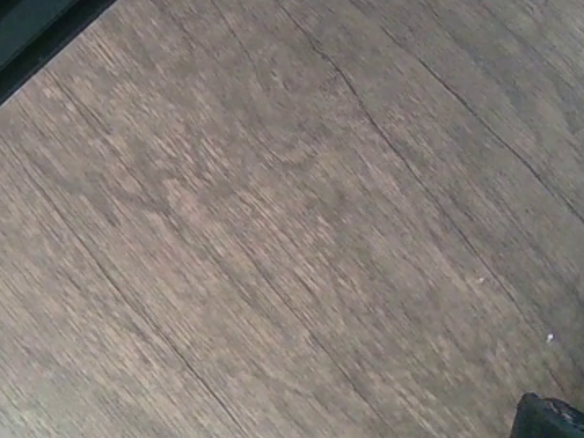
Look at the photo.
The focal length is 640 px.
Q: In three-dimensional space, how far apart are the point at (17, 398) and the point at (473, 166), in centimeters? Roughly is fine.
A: 20
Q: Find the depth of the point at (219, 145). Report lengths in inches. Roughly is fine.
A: 10
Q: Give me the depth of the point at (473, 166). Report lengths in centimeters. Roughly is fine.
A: 26
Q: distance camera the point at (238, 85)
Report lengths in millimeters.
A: 251
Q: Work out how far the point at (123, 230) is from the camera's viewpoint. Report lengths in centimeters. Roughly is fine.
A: 24
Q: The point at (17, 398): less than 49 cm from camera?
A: Yes
